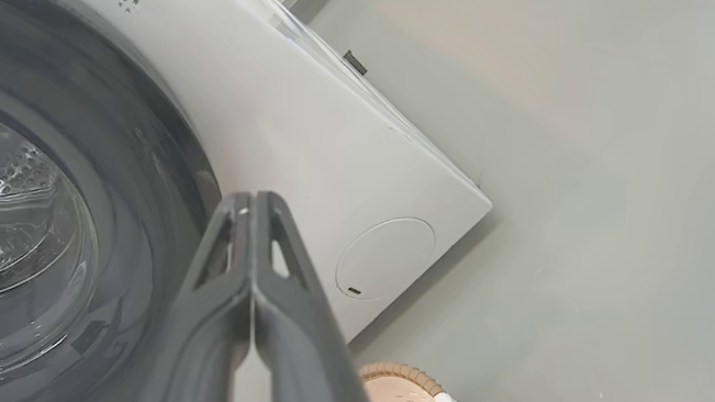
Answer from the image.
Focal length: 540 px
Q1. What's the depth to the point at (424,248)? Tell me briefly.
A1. About 58.8 centimeters from the camera.

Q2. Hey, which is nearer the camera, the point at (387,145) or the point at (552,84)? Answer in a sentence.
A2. The nearer one is the point at (387,145).

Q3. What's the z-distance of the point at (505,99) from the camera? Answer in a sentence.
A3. The camera is 67.6 centimeters from the point at (505,99).

